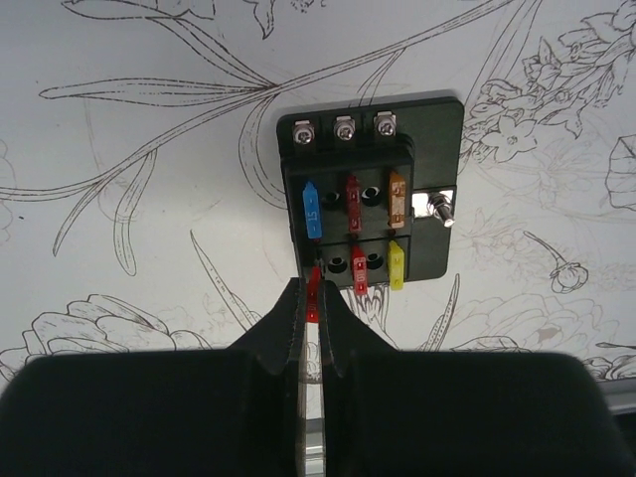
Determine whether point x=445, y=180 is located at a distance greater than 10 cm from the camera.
Yes
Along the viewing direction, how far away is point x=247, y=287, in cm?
19.2 cm
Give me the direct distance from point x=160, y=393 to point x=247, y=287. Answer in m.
0.161 m
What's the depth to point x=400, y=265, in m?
0.157 m
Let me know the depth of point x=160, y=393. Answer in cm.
3.2 cm
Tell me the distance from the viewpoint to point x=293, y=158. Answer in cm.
14.4 cm
